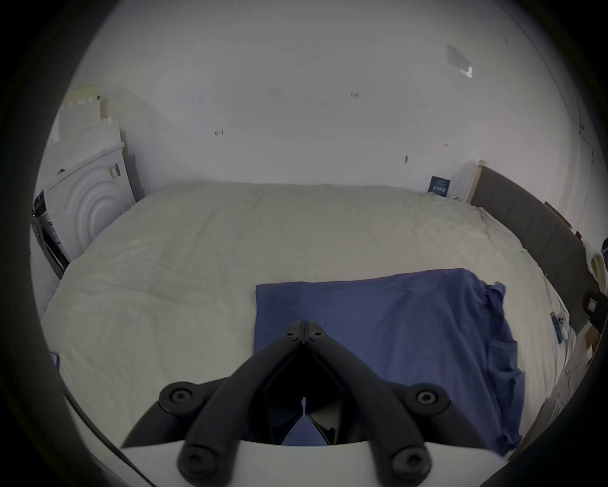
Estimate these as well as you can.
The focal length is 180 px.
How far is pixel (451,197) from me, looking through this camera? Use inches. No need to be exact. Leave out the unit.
37
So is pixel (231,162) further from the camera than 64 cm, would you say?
yes
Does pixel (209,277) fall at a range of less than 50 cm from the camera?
yes
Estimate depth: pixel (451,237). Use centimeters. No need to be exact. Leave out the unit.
51
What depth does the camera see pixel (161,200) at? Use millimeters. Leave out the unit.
623
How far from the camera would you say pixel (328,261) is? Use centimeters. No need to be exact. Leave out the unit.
40
